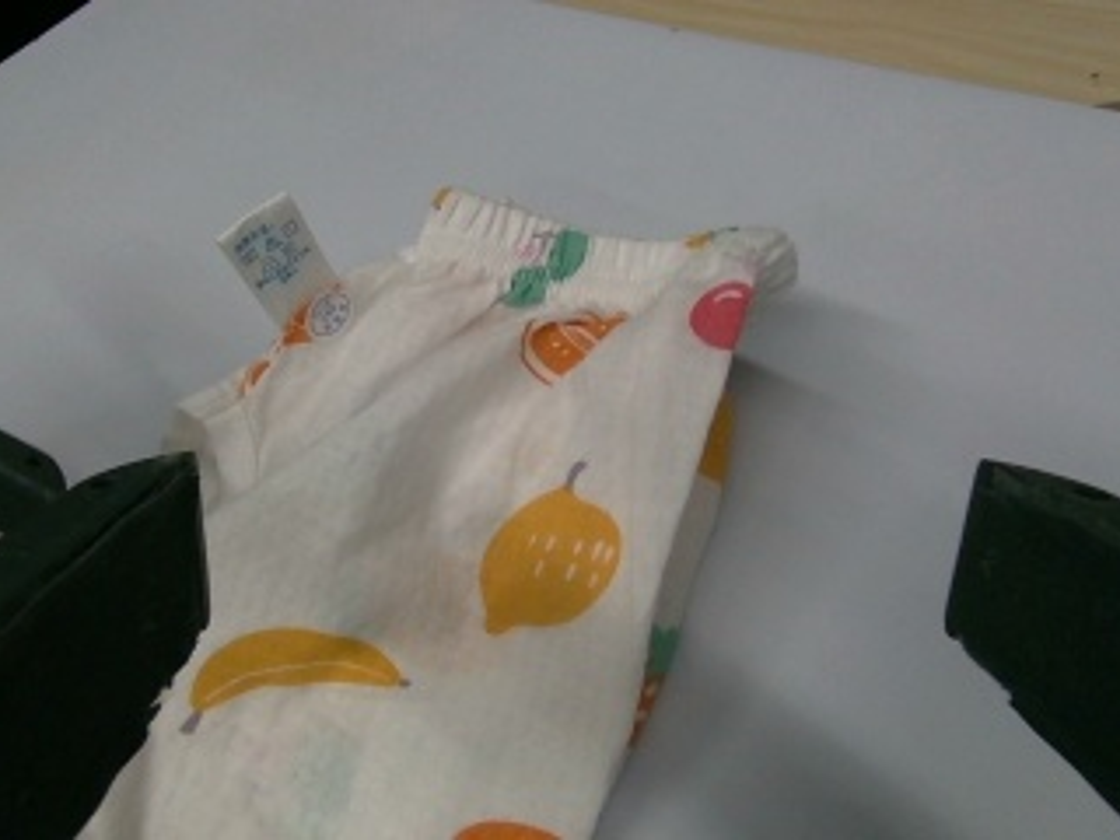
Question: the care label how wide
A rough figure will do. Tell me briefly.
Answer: It measures about 20 millimeters.

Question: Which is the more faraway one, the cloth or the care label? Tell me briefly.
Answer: Looks like the care label.

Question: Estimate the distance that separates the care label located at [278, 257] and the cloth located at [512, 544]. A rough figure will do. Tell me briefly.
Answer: Straight line: 91 millimeters.

